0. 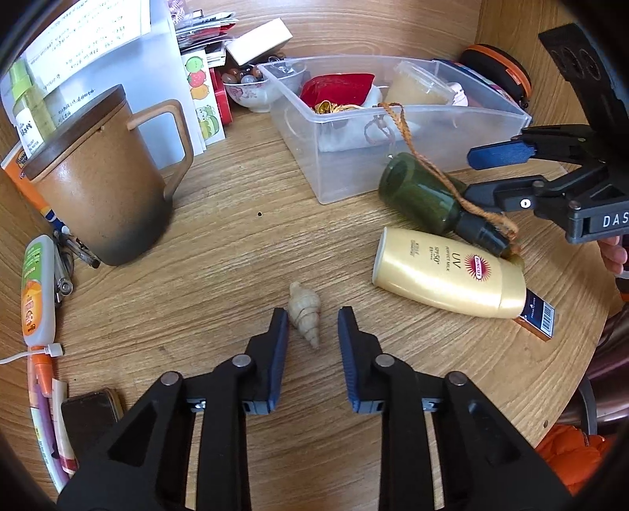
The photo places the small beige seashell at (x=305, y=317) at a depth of 12 cm.
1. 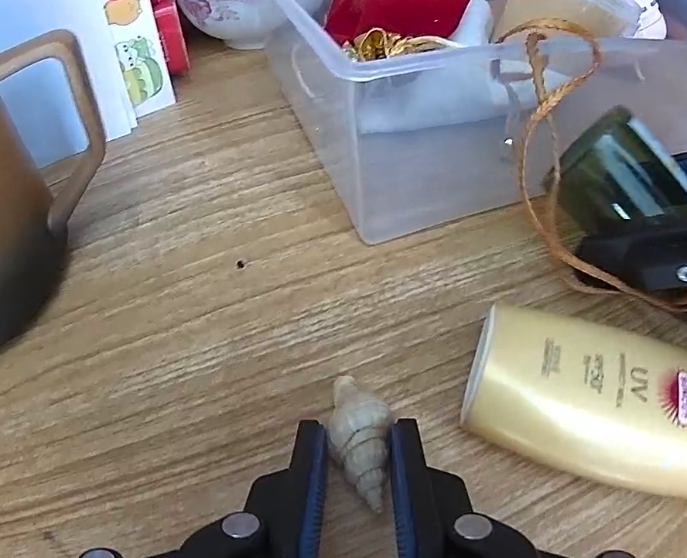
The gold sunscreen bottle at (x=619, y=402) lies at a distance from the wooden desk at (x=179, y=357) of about 13 cm.
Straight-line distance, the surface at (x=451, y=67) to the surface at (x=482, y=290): 8 cm.
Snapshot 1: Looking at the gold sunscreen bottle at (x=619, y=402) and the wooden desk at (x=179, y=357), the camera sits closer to the gold sunscreen bottle.
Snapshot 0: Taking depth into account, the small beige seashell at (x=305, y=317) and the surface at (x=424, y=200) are 10 cm apart.
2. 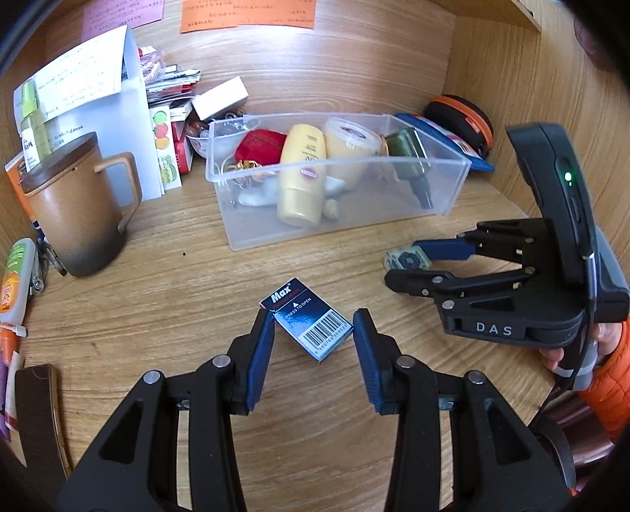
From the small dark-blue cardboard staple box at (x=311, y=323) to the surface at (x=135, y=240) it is 20 cm.
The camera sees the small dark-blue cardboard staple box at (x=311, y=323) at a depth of 12 cm.
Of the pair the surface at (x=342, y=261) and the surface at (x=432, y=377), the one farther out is the surface at (x=342, y=261).
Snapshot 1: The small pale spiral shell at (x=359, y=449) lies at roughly 11 cm from the camera.
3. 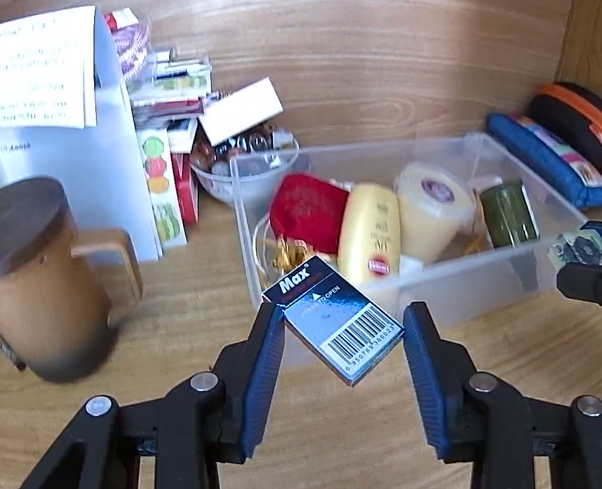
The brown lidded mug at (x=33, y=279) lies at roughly 16 cm from the camera.
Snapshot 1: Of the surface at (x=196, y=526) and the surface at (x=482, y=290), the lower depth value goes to the surface at (x=196, y=526).
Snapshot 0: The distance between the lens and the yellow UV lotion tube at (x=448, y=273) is 11 cm.
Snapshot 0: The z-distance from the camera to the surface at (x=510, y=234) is 12 cm.
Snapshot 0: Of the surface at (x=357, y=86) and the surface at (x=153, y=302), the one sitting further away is the surface at (x=357, y=86).
